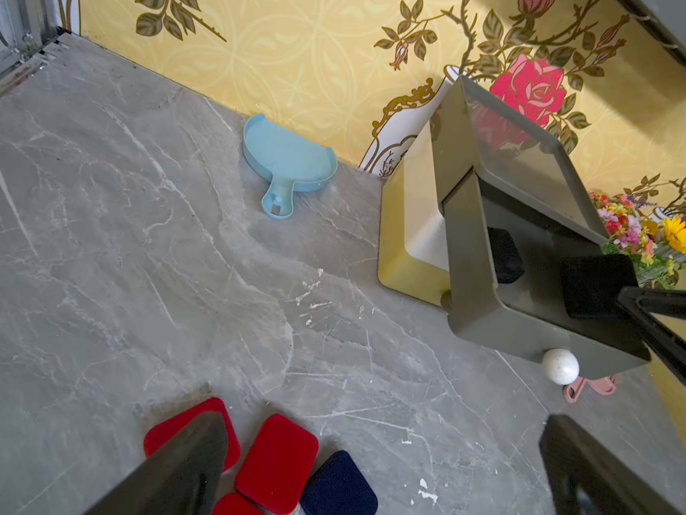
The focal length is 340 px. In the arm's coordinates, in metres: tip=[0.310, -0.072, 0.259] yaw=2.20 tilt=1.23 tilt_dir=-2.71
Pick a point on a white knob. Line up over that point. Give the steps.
White knob: at (560, 363)
Going straight down, the gripper lands at: (227, 505)
Error right in the image ≈ 0.221 m
Error up in the image ≈ 0.089 m
Image right, in the arm's axes = (cos(yaw), sin(yaw)) = (cos(2.20), sin(2.20)) = (-0.589, 0.808)
Image up, in the arm's axes = (-sin(yaw), cos(yaw)) = (-0.808, -0.589)
Move = error right × image right + error up × image up = 0.221 × (-0.589, 0.808) + 0.089 × (-0.808, -0.589) = (-0.202, 0.126) m
Target = tip + move = (0.310, -0.072) + (-0.202, 0.126) = (0.108, 0.054) m
Length of the move = √((-0.202)² + 0.126²) = 0.238 m
Already lined up (within 0.02 m)? 0.238 ≥ 0.02, so no
